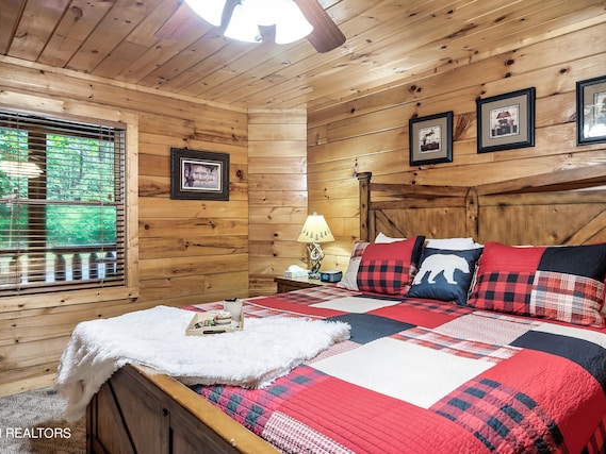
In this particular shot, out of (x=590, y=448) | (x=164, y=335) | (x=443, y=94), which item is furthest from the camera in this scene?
(x=443, y=94)

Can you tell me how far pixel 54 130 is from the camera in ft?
10.1

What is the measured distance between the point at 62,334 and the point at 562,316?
10.7 ft

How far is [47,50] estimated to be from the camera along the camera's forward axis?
2.76 m

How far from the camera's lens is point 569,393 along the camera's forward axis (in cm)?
120

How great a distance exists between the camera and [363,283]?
269 cm

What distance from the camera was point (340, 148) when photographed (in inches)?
147

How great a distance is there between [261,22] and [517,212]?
6.07 ft

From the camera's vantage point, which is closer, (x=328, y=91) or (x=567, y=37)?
(x=567, y=37)

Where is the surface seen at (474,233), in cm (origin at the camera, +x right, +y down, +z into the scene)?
(114, 4, 272)

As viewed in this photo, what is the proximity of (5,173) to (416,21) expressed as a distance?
2.85m

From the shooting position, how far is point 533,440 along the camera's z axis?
3.29 feet

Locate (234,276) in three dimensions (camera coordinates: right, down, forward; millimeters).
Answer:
(-655, 484, 4010)

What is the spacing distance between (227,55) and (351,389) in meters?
2.42

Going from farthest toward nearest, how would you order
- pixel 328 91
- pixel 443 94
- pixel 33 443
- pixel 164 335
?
pixel 328 91 > pixel 443 94 > pixel 33 443 > pixel 164 335

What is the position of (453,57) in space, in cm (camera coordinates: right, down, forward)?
(105, -118, 284)

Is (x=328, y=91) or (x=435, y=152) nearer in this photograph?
(x=435, y=152)

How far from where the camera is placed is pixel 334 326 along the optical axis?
162cm

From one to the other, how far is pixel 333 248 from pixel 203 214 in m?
1.23

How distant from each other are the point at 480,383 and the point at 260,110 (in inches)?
135

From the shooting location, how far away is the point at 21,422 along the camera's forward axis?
248 cm

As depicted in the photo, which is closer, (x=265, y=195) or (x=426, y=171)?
(x=426, y=171)

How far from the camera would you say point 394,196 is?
3273 millimetres
